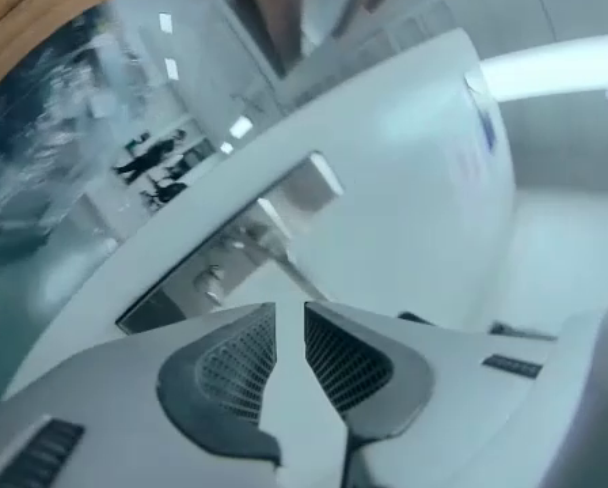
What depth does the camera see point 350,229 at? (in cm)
31
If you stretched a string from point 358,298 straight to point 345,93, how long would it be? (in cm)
33
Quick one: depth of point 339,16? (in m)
0.92
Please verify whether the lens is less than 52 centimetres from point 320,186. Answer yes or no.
Yes.
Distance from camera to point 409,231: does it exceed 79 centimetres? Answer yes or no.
No.
